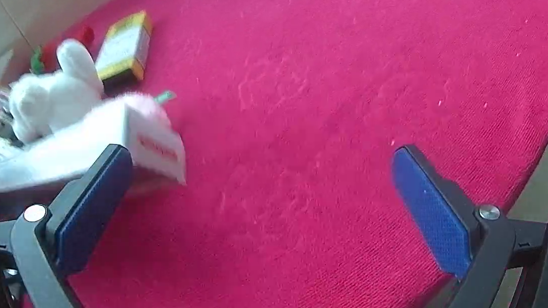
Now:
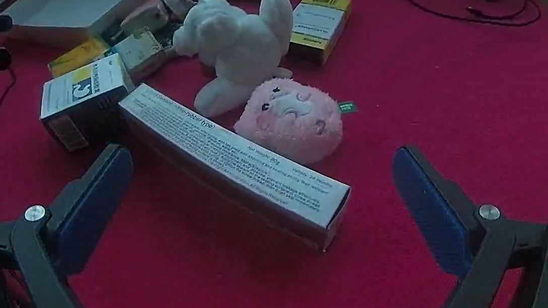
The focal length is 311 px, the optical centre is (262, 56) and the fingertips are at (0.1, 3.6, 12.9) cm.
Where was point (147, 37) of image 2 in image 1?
[1, 143]
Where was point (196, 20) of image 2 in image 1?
[15, 105]
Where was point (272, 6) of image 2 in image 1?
[66, 57]
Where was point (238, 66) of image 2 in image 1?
[64, 122]
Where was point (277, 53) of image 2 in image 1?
[92, 93]
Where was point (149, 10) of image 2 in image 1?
out of view
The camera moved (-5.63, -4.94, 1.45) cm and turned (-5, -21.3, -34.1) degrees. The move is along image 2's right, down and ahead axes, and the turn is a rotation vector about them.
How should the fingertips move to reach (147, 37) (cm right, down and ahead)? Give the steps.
Same point in image 1: (1, 143)
Lens distortion: too large to triangulate
Estimated depth: about 29.9 cm
Right of the camera: about -11.6 cm
Down from the camera: about -1.8 cm
From the fingertips = (right, down, depth) - fingertips = (-11.6, -1.8, 29.9) - (0.1, 3.6, 12.9) = (-11.7, -5.4, 17.0) cm
Would the fingertips close on that exact spot? no
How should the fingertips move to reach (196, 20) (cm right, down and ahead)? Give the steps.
Same point in image 1: (15, 105)
Lens distortion: too large to triangulate
Estimated depth: about 24.8 cm
Right of the camera = (x - centre x) * depth / focal length = (196 - 262) * 24.8 / 311 = -5.3 cm
Down from the camera = (y - centre y) * depth / focal length = (20 - 56) * 24.8 / 311 = -2.9 cm
From the fingertips = (right, down, depth) - fingertips = (-5.3, -2.9, 24.8) - (0.1, 3.6, 12.9) = (-5.4, -6.5, 11.9) cm
Would the fingertips close on that exact spot? no
